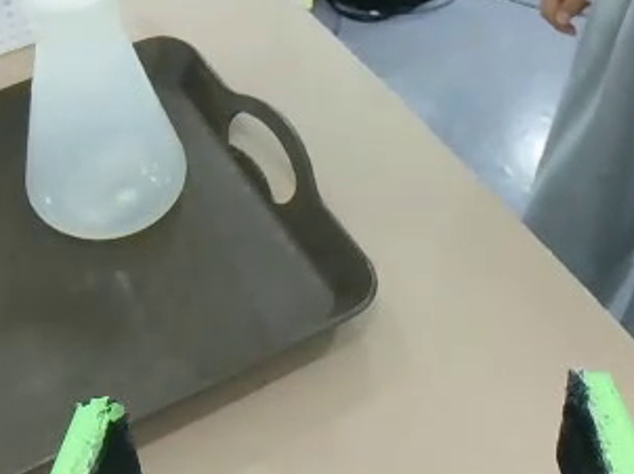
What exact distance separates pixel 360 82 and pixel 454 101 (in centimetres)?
138.1

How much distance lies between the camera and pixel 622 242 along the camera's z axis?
828mm

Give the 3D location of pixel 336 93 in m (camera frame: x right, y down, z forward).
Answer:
(0.015, -0.109, 0.569)

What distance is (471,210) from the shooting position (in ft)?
1.64

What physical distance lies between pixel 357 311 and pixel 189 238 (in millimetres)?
123

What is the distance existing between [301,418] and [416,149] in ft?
0.72

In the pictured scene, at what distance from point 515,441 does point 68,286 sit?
0.27 metres

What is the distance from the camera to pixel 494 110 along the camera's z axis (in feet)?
6.20

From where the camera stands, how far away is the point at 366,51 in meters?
2.02

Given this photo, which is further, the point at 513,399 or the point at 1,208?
the point at 1,208

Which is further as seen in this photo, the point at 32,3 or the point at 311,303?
the point at 311,303

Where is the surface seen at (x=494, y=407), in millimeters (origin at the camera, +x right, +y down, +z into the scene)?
(98, 95, 409)

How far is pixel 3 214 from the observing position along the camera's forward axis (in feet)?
1.56

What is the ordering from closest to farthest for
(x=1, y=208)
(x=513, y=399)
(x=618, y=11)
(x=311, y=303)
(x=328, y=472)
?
(x=328, y=472)
(x=513, y=399)
(x=311, y=303)
(x=1, y=208)
(x=618, y=11)

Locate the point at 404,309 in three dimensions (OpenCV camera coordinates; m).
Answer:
(0.052, 0.043, 0.449)

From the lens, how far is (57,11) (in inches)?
13.78

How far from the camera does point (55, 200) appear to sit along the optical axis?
17.23 inches

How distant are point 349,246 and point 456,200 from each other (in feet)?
0.34

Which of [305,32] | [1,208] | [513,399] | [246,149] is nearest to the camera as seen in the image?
[513,399]

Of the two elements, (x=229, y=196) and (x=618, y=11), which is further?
(x=618, y=11)

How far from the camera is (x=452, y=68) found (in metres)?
1.99

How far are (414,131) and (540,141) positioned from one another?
1375 millimetres

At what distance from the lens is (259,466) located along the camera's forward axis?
0.38 m
